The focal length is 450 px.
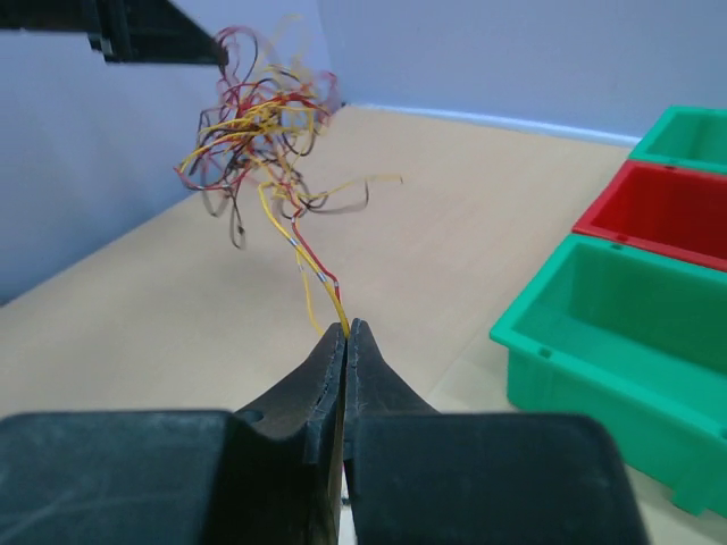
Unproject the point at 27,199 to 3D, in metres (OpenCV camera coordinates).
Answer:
(-0.438, -0.099, 0.575)

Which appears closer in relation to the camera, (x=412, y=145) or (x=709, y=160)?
(x=709, y=160)

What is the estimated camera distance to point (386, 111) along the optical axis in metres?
0.74

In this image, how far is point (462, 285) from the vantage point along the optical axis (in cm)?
41.4

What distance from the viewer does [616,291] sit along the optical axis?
32.1 centimetres

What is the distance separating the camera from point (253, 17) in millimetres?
729

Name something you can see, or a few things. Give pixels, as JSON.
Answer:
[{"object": "yellow wire", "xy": [326, 286]}]

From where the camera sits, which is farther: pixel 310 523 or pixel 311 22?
pixel 311 22

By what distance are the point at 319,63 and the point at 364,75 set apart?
104 millimetres

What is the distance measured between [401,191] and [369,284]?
0.16 metres

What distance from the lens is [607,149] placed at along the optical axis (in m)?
0.54

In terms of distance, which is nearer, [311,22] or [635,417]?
[635,417]

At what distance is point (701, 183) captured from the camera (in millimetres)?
354

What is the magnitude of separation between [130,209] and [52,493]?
73.8 cm

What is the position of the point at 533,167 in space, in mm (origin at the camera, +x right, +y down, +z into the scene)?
(201, -130, 536)

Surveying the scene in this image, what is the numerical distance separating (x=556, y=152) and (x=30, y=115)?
652mm

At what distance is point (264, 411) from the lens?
77 millimetres

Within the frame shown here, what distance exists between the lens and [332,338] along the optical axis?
126 mm
